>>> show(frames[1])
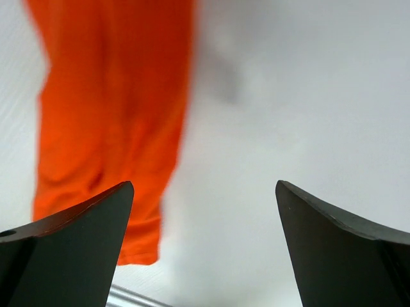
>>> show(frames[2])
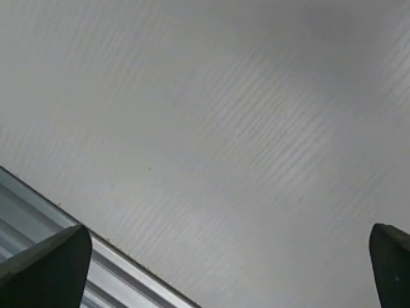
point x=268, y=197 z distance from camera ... 31.8 centimeters.
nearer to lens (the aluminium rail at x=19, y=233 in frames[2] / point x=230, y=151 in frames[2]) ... Point x=230, y=151 in frames[2].
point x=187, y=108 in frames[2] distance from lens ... 31.0 centimeters.
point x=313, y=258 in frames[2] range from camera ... 32.7 centimeters.
